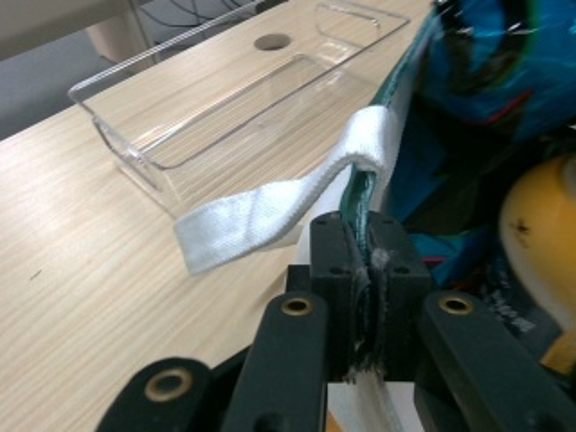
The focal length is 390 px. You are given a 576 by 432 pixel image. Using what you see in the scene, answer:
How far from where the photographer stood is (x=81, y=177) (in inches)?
14.50

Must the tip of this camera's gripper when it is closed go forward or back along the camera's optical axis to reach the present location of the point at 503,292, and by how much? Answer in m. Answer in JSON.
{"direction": "forward", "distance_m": 0.040}

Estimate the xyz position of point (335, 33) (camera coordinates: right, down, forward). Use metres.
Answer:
(0.062, -0.237, 0.500)

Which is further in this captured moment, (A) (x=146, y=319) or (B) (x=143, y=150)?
(B) (x=143, y=150)

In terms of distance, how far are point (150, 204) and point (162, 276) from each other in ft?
0.251

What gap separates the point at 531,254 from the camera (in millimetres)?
125

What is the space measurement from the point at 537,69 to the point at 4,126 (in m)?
2.002

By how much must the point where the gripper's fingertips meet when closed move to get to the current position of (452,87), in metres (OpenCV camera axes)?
(0.036, -0.050, 0.017)

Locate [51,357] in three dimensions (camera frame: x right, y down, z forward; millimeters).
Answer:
(-146, 88, 253)

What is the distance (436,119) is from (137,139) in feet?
1.063

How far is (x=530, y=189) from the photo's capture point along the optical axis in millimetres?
129

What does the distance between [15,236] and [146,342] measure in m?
0.165

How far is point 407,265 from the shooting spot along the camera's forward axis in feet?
0.260

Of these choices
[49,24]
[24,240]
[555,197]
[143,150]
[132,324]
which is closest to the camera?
[555,197]

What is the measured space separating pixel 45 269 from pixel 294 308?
29.1 cm

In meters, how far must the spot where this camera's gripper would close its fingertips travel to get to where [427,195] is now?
0.072

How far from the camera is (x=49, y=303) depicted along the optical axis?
0.920 feet

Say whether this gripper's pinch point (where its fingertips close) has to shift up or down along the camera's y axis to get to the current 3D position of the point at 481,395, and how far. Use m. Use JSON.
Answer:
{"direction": "down", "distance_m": 0.017}

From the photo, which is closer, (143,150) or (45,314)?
(45,314)

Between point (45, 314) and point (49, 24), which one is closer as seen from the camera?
point (45, 314)

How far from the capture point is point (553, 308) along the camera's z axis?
12.9 cm

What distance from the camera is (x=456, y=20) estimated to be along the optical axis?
117mm

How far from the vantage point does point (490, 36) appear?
0.115 m

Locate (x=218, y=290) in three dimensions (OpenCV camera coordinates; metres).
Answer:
(-0.046, 0.051, 0.269)

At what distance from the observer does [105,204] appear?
0.340 metres

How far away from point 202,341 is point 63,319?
9.9 centimetres

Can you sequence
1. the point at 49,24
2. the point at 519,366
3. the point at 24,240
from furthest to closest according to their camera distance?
the point at 49,24
the point at 24,240
the point at 519,366
